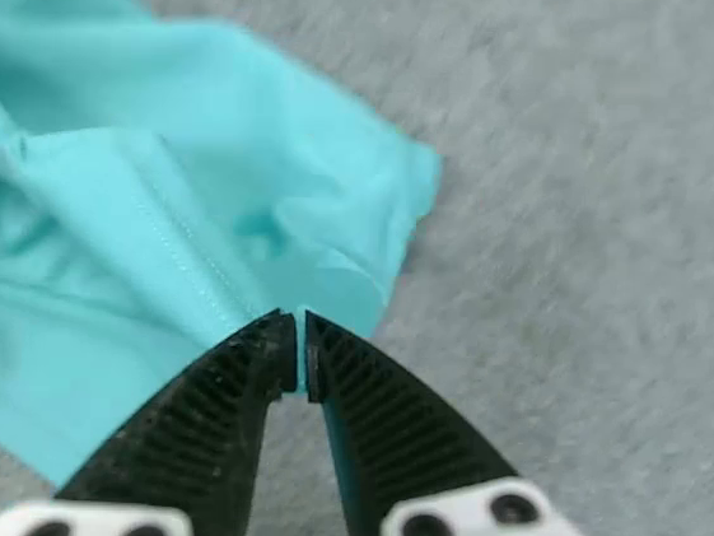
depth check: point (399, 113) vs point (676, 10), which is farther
Point (676, 10)
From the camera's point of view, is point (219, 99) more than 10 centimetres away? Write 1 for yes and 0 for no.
1
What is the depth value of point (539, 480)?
35.0 centimetres
